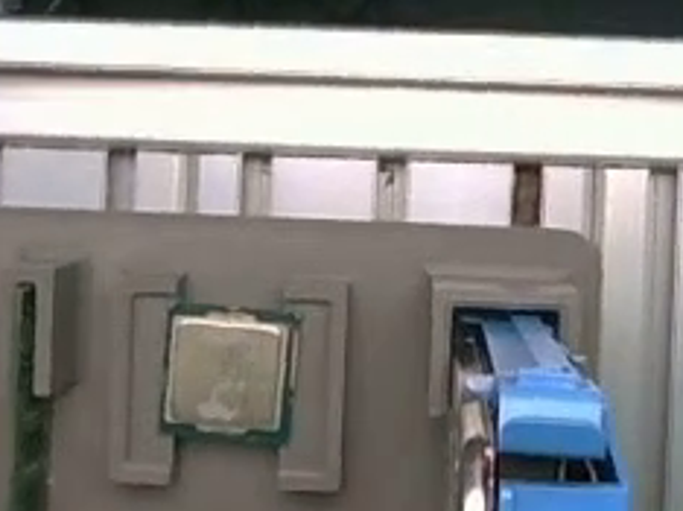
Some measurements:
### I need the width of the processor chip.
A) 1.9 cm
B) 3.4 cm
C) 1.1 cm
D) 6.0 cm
B

